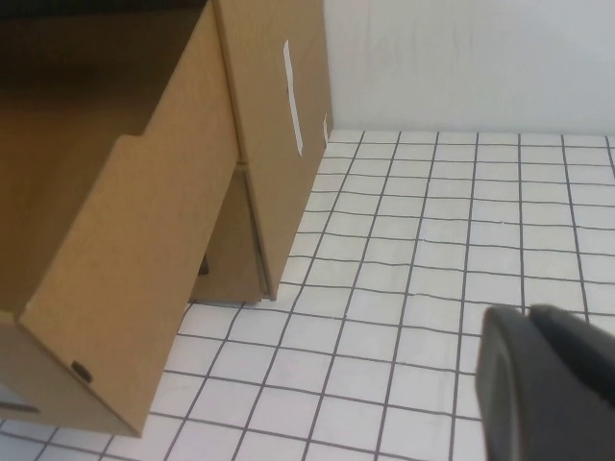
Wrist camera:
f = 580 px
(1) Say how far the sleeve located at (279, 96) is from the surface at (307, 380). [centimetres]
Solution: 24.7 cm
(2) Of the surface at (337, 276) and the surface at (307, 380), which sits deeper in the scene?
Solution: the surface at (337, 276)
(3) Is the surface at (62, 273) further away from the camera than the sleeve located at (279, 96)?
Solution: no
